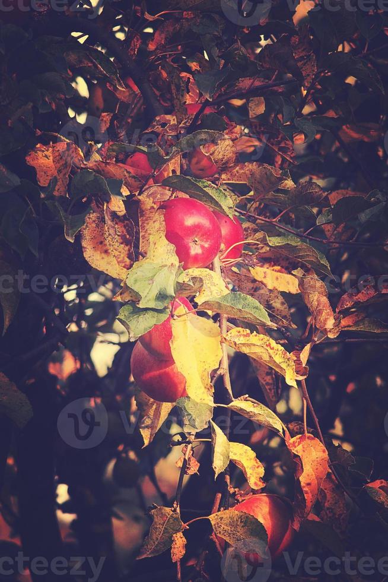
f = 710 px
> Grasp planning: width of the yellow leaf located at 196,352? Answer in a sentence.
In reality, the yellow leaf located at 196,352 is 4.2 centimeters wide.
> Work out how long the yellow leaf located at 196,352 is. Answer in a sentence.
The longest side of the yellow leaf located at 196,352 is approximately 8.6 centimeters.
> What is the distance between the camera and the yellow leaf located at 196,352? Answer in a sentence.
The distance between the lens and the yellow leaf located at 196,352 is 61.6 centimeters.
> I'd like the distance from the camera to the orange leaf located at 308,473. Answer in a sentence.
The camera is separated from the orange leaf located at 308,473 by 68.6 centimeters.
